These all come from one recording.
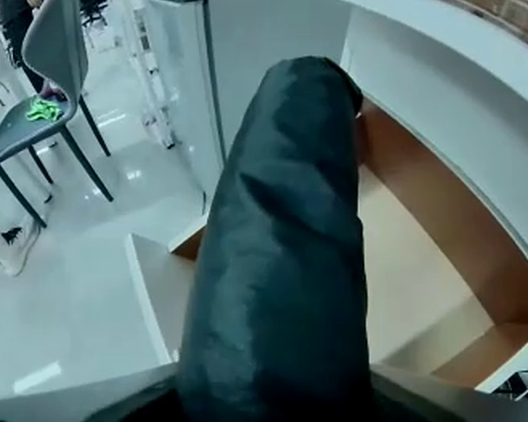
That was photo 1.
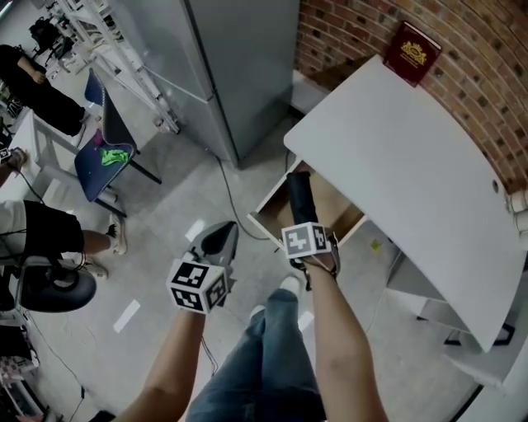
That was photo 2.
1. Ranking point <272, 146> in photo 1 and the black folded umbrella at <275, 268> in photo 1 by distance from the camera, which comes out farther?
Point <272, 146> in photo 1
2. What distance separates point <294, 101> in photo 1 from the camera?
About 0.115 meters
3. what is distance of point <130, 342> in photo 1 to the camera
About 0.653 meters
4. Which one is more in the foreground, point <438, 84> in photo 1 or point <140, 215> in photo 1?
Point <438, 84> in photo 1
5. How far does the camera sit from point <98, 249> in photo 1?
About 0.858 meters
